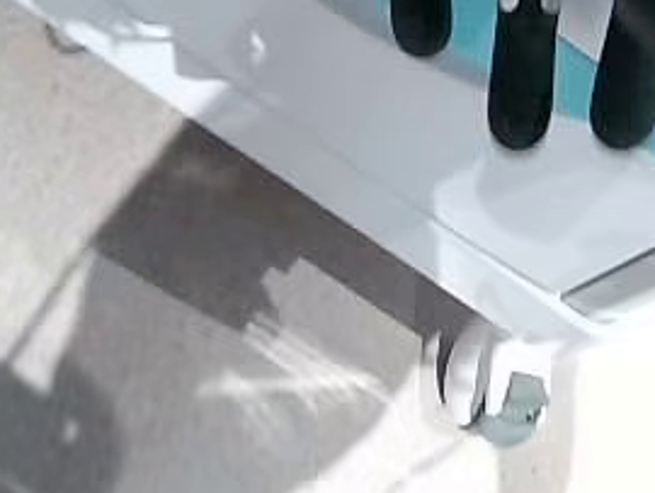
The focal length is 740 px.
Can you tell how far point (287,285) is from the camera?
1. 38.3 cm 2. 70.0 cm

2

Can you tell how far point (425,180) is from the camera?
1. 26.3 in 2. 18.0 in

2

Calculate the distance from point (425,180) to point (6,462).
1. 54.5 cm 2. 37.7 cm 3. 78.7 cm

2

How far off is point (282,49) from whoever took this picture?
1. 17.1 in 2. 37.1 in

1

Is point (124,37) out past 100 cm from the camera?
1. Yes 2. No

2

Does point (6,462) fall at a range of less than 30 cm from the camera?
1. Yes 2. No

2

